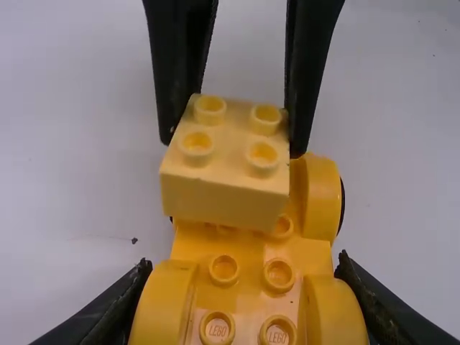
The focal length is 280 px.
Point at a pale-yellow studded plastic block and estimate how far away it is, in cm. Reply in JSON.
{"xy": [224, 169], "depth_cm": 7.3}
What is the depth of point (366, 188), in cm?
13.3
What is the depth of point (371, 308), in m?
0.064
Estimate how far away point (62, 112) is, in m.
0.152
